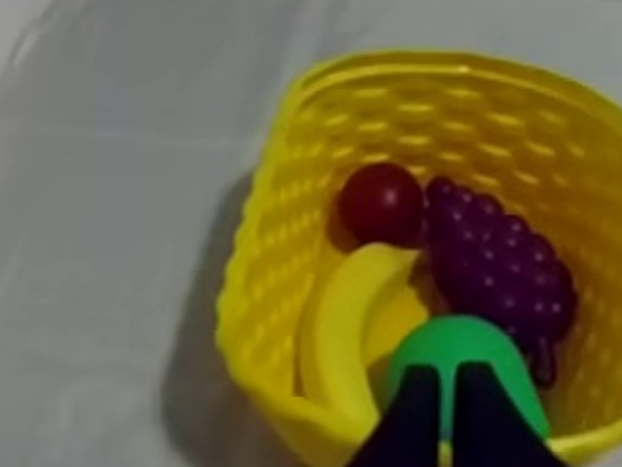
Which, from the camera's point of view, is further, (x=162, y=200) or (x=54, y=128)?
(x=54, y=128)

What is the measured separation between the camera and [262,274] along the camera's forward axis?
34.9 centimetres

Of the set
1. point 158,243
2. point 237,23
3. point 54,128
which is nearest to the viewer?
point 158,243

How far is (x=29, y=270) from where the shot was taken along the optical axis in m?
0.45

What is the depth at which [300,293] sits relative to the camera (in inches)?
15.66

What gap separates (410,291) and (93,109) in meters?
0.30

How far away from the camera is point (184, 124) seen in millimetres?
533

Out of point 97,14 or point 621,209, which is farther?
point 97,14

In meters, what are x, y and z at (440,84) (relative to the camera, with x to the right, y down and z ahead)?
(0.072, -0.084, 0.405)

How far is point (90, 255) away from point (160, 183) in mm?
72

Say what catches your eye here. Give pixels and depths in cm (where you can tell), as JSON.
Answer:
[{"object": "pear", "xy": [459, 348]}, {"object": "small red fruit", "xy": [380, 202], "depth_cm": 41.7}, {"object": "yellow basket", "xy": [448, 78], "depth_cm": 40.2}, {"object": "banana", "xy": [340, 325], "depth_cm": 37.2}]

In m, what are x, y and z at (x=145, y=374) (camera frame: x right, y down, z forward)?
(-0.094, 0.078, 0.399)

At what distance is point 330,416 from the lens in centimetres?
25.5

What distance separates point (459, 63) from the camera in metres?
0.40

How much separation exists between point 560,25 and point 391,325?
13.64 inches

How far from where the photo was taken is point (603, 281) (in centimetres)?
35.7

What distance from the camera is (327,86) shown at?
0.40 meters

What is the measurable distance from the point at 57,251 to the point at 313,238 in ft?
0.57
